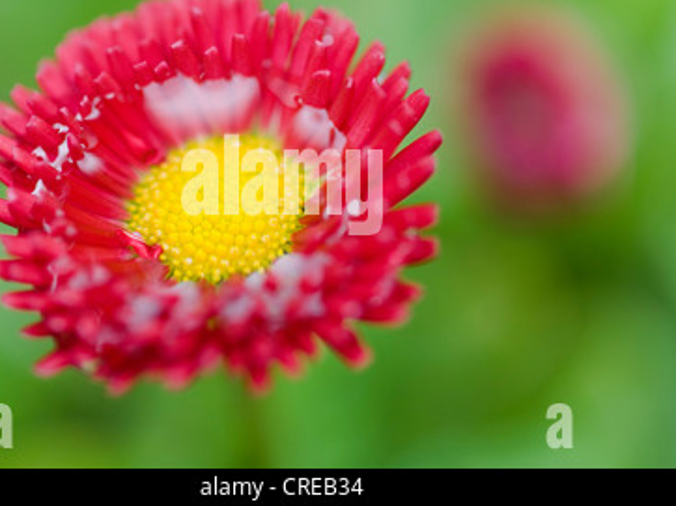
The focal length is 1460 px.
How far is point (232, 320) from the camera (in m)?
0.085
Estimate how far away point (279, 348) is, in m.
0.085
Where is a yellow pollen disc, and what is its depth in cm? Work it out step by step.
Position in the image: (219, 208)
Edge pixels: (129, 226), (303, 189)
Apparent size = √((303 - 129)² + (226 - 189)²) = 178 px
True size ≈ 1.2 cm
Distance from the camera = focal length · true size / apparent size = 1460 · 1.2 / 178 = 9.8 cm
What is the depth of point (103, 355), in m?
0.086
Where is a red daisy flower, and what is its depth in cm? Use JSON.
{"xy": [204, 260], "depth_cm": 9.7}
